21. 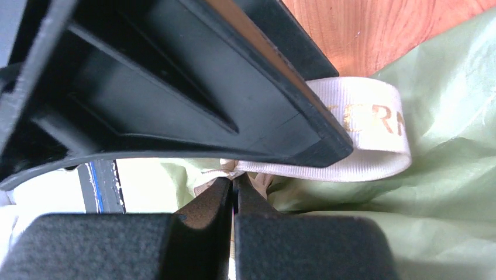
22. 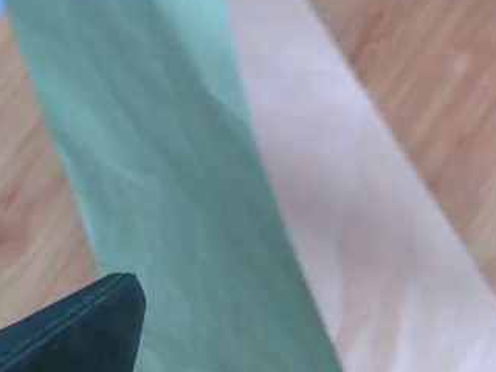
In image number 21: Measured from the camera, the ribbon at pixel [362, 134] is 85mm away.
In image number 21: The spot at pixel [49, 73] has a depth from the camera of 62mm.
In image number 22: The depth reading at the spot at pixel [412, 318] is 474mm.
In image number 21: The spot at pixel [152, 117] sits 79mm from the camera.
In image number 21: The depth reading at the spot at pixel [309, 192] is 169mm.
